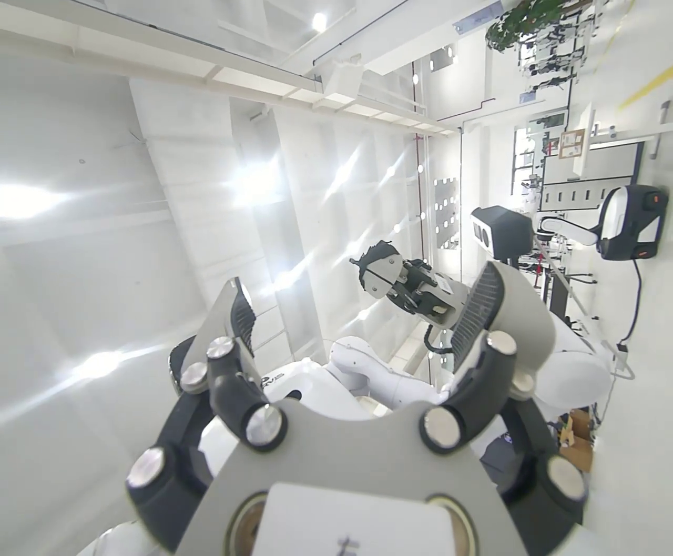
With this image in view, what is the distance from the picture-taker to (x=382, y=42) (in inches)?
90.15

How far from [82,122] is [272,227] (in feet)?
6.905

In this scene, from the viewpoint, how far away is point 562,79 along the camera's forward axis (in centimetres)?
460.9

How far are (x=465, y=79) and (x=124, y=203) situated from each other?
7226 millimetres

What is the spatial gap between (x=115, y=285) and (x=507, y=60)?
7980mm

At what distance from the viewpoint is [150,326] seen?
101.22 inches

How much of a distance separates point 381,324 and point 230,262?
4.514 metres

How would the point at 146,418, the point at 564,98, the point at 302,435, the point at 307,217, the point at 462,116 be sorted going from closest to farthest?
1. the point at 302,435
2. the point at 146,418
3. the point at 307,217
4. the point at 564,98
5. the point at 462,116

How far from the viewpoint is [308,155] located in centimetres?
405.1

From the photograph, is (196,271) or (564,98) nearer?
(196,271)

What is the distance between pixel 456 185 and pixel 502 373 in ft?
25.760

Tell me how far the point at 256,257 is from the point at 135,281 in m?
1.245

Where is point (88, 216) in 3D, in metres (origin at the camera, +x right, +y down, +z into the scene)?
(-2.415, -0.392, 2.110)

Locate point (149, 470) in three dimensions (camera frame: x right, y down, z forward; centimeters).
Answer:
(-5.4, 5.4, 6.0)

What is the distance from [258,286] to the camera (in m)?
3.322

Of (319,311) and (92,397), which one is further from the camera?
(319,311)

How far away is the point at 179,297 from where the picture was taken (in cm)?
278.2

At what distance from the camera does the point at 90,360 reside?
213.1 cm

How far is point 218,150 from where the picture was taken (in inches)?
108.17

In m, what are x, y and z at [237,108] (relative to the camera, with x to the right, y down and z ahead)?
(-1.658, -2.108, 3.250)

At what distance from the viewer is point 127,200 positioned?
7.730 feet

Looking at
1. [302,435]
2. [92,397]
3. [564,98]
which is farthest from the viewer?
[564,98]

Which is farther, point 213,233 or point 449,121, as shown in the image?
point 449,121
